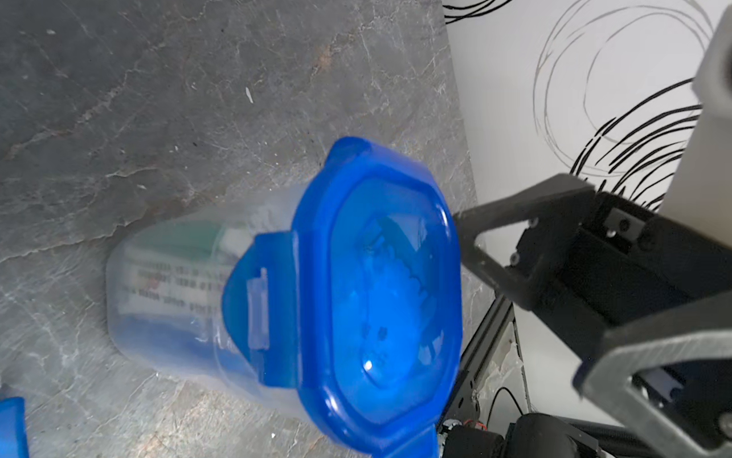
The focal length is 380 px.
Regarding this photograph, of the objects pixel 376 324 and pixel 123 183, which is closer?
pixel 376 324

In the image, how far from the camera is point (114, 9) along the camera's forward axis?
0.661ft

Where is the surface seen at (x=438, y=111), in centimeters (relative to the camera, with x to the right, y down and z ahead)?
(8.8, -12.8, 46.6)

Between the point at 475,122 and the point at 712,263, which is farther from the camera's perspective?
the point at 475,122

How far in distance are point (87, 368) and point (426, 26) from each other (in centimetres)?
43.9

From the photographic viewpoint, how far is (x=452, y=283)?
0.136 meters

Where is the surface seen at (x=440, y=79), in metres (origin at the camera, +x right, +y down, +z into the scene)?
(0.092, -0.167, 0.479)

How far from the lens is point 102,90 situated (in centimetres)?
19.3

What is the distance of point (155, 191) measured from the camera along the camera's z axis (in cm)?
20.6

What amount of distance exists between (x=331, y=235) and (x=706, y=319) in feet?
0.347

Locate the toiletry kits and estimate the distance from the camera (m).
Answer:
[175,279], 0.144 m

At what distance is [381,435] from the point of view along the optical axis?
100 millimetres

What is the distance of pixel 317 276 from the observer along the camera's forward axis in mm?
89

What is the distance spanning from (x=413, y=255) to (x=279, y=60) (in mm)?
211

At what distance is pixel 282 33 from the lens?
0.933 ft

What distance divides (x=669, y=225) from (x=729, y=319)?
6.1 centimetres

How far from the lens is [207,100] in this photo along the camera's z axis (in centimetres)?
23.4

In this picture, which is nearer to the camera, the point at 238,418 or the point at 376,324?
the point at 376,324
